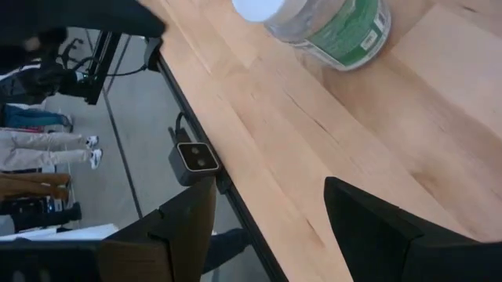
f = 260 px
Prompt: How far does the hand need to go straight ahead to be even with the bottle at (x=329, y=23)?
Response: approx. 0.064 meters

Prompt: My fingers vs the bottle at (x=329, y=23): how far apart, left to right?
Response: 0.036 meters to the right

Prompt: How much should the hand move up or down, in its own frame, to line up with the bottle at (x=329, y=23)?
Response: 0.069 meters up

